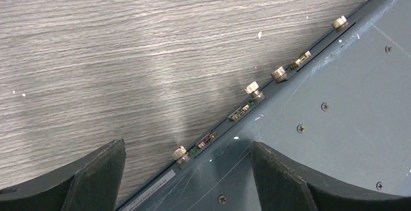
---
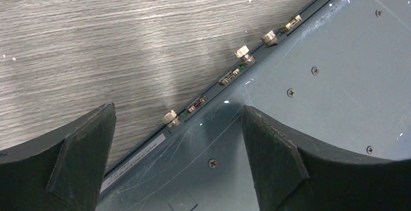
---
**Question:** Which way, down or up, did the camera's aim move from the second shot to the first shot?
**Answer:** up

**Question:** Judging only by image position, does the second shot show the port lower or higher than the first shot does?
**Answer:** higher

